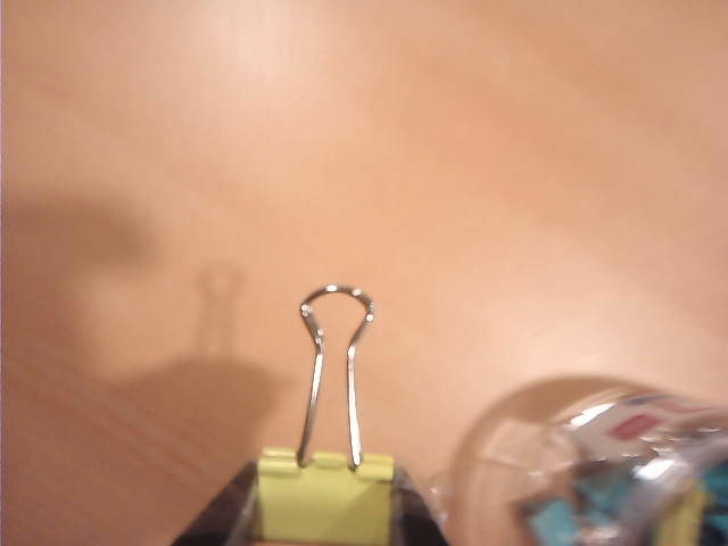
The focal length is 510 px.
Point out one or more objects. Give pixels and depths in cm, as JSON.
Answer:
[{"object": "stray yellow binder clip", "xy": [324, 493], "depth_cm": 9.3}]

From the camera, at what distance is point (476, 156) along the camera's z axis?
0.605ft

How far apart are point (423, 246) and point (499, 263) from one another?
0.028 metres

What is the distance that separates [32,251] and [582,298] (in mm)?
193

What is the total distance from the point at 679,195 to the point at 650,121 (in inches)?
1.13

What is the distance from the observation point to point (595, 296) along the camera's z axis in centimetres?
18.6

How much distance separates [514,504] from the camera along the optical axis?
0.182 m

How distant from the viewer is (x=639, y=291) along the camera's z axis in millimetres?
186

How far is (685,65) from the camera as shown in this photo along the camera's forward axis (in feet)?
0.615

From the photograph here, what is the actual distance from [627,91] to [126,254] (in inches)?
7.32

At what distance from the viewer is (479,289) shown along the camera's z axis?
0.604 feet

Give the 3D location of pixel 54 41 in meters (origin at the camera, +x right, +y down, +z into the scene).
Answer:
(-0.110, -0.081, 0.179)

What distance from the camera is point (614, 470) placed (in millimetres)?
169

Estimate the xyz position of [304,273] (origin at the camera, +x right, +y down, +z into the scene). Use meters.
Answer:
(-0.024, 0.000, 0.182)

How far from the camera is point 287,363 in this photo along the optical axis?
18.1 centimetres
